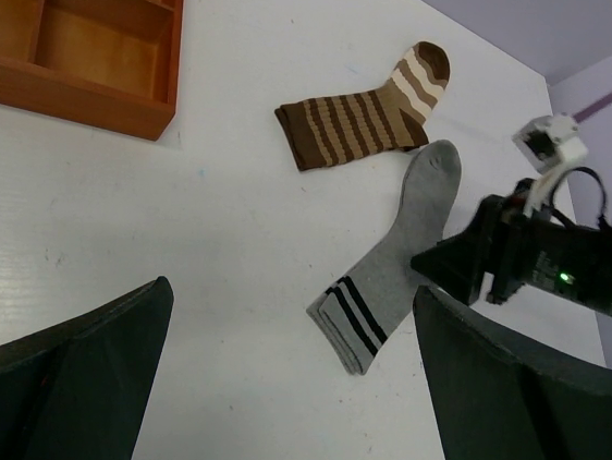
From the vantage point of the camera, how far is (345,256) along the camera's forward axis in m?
0.431

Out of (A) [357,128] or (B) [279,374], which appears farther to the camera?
(A) [357,128]

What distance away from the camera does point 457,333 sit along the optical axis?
0.106m

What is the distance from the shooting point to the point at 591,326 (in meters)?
0.706

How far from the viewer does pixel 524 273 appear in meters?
0.353

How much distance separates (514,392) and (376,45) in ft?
1.772

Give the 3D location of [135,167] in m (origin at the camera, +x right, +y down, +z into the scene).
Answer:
(-0.131, -0.048, 0.330)

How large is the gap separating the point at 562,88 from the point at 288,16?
0.662m

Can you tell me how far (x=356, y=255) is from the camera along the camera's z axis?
43.9 cm

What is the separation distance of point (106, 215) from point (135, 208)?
22 millimetres

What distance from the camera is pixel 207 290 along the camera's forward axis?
33.8cm

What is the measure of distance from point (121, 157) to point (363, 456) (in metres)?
0.331

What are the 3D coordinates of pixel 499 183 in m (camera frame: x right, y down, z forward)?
(0.291, -0.070, 0.639)

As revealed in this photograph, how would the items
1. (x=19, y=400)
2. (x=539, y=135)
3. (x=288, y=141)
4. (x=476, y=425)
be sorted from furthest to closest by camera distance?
(x=288, y=141) → (x=539, y=135) → (x=476, y=425) → (x=19, y=400)

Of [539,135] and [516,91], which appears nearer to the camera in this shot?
[539,135]

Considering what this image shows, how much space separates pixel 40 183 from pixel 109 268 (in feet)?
0.239

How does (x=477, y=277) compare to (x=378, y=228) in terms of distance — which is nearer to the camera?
(x=477, y=277)

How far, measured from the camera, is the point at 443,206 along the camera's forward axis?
531 mm

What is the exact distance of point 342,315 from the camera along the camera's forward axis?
40.5 centimetres

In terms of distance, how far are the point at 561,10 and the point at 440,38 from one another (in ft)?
0.695

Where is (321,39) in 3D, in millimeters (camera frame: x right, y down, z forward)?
(18, -216, 489)

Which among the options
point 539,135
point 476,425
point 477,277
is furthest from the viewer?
point 477,277

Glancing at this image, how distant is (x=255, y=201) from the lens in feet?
1.261
